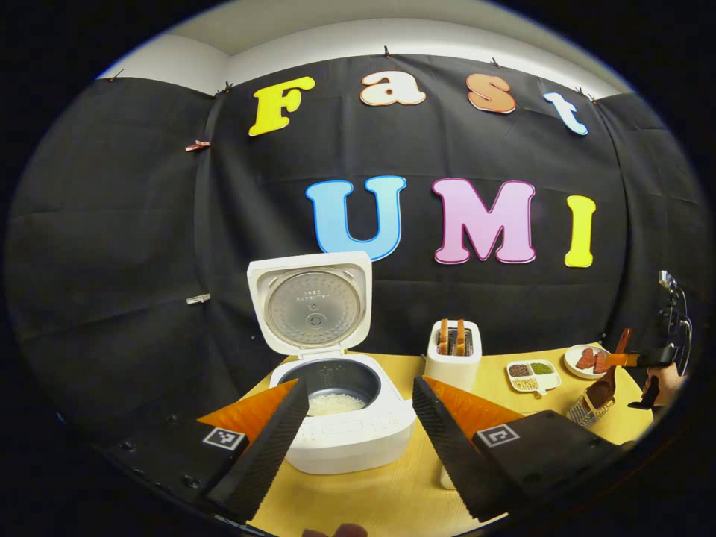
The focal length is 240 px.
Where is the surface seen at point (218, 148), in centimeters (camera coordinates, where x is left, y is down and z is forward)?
(57.7, -57.6, 75.6)

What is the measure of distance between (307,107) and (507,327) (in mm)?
1134

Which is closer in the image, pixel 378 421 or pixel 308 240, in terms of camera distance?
pixel 378 421

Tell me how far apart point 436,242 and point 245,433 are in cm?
70.8

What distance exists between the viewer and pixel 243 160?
75.0cm

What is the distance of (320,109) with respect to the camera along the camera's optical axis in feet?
2.195

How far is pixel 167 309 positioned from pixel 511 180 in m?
1.299

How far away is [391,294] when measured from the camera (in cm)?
75.4

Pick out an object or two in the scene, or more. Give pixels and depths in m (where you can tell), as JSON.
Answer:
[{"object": "table", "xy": [397, 492]}, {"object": "lid", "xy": [312, 303], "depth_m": 0.458}]

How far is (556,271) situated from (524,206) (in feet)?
0.914

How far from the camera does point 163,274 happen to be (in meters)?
0.663

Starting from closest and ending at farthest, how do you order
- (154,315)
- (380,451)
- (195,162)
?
(380,451) < (154,315) < (195,162)

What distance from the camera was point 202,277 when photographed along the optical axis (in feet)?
2.713

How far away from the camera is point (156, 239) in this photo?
627 millimetres

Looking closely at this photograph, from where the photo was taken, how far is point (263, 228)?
776 mm

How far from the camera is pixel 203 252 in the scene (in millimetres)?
812

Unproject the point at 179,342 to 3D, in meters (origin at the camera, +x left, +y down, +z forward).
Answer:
(0.699, 0.325, 0.699)

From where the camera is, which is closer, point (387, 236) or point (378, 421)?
point (378, 421)
